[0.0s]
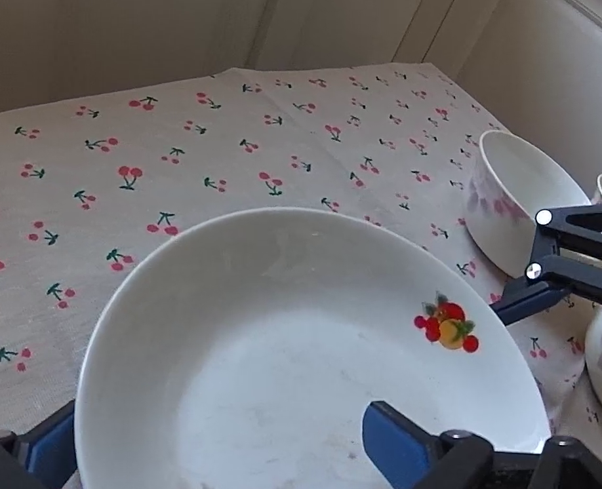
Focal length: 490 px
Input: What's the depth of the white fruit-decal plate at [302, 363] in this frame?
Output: approximately 19.4 cm
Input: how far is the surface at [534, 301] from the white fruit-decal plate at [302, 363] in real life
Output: approximately 10.9 cm
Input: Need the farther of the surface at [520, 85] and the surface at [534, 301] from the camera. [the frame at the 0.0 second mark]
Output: the surface at [520, 85]
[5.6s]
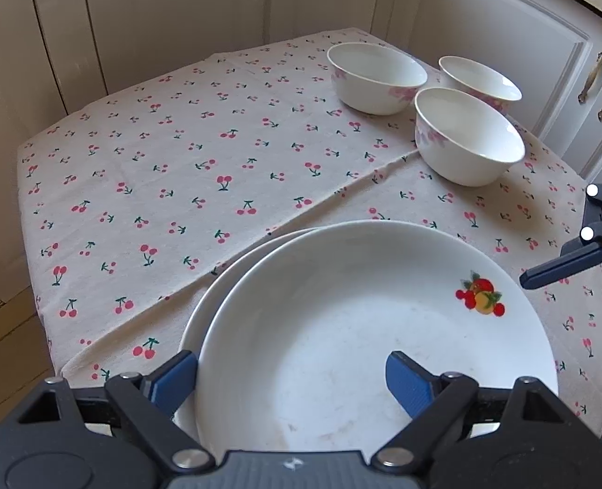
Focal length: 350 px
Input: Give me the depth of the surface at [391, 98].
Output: approximately 31.5 cm
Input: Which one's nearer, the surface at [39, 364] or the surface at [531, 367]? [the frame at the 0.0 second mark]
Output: the surface at [39, 364]
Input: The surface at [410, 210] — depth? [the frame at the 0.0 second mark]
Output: approximately 29.6 cm
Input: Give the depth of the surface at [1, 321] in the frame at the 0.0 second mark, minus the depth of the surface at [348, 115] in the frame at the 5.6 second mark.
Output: -19.6 cm
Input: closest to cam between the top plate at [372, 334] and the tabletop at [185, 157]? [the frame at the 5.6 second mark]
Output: the top plate
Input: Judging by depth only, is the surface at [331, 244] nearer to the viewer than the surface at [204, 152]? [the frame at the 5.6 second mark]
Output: yes
